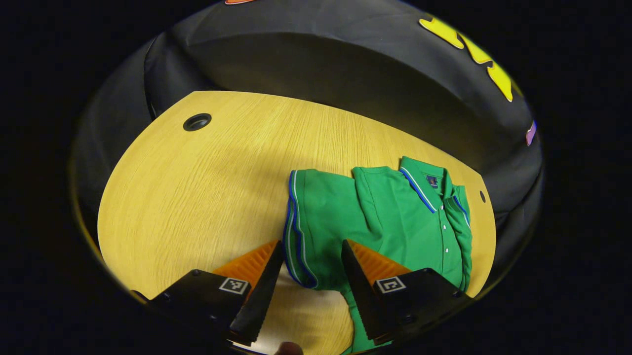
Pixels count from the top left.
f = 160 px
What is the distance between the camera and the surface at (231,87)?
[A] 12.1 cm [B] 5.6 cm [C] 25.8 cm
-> [C] 25.8 cm
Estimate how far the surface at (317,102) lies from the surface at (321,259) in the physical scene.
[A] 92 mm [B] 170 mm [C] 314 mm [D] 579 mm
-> [C] 314 mm
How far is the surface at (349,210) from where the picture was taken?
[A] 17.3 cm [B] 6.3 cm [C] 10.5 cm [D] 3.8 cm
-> [A] 17.3 cm
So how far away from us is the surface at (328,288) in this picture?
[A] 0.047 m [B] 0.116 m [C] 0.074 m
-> [B] 0.116 m
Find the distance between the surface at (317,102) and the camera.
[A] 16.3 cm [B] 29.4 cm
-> [B] 29.4 cm
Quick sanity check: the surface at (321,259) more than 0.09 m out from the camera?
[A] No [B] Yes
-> [B] Yes
